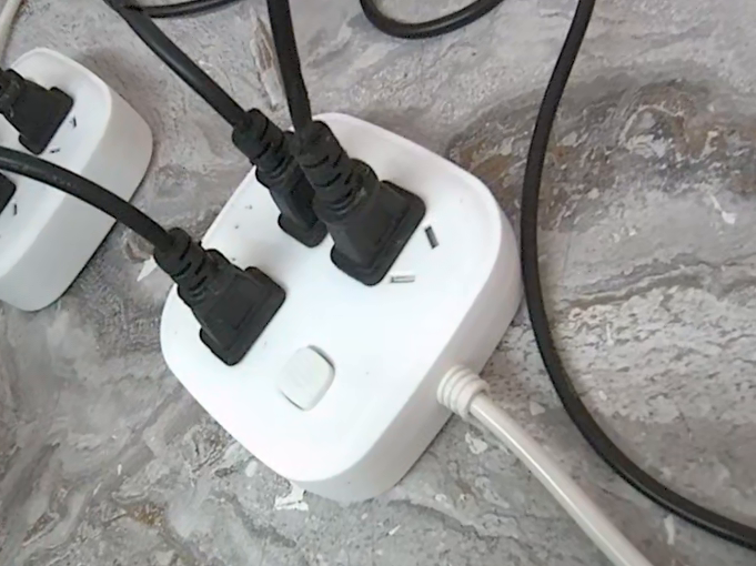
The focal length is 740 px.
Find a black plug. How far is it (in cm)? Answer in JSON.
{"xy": [231, 299], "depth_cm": 21.9}
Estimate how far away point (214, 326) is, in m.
0.22
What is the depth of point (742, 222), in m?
0.20
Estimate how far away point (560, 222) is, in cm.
22.7
